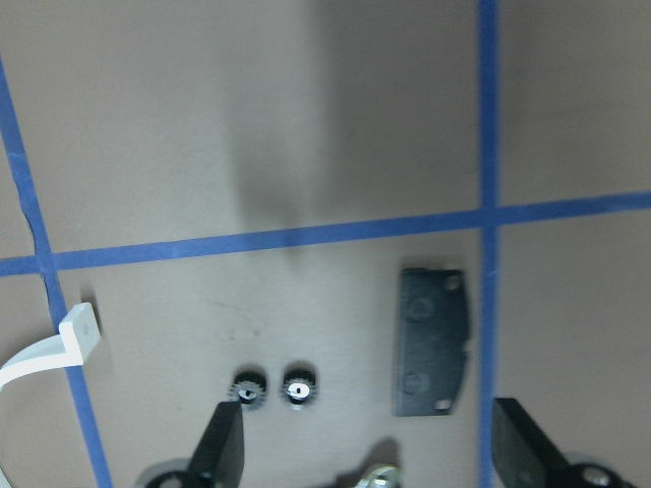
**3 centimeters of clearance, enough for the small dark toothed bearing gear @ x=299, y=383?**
yes

